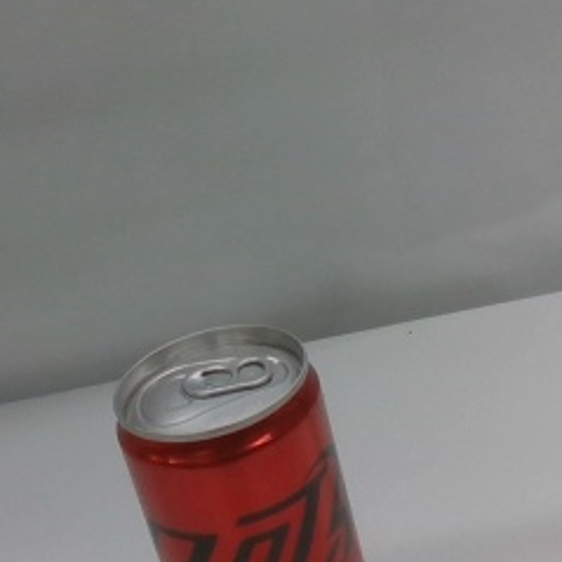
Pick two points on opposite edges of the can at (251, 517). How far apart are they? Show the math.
Actual size ≈ 5.3 cm
Edges: (153, 542), (347, 494)
Apparent size = √((347 − 153)² + (542 − 494)²) = 200 px
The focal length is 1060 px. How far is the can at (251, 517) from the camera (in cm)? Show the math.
Distance from the camera = focal length × actual size / apparent size = 1060 × 5.3 / 200 = 28.1 cm
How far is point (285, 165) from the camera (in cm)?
58.9
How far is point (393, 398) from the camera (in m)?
0.532
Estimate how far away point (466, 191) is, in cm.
60.0
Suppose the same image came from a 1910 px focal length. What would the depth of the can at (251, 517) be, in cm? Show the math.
Distance from the camera = focal length × actual size / apparent size = 1910 × 5.3 / 200 = 50.6 cm
